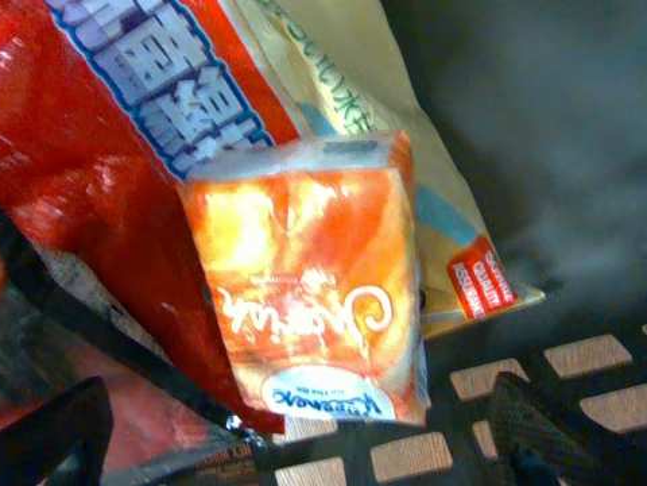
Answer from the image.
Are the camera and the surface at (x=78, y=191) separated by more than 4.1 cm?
Yes.
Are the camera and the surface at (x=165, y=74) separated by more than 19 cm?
No.
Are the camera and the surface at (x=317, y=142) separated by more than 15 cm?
No.
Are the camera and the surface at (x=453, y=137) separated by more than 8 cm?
Yes.
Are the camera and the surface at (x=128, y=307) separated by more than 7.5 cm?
Yes.
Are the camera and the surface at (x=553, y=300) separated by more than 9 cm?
Yes.
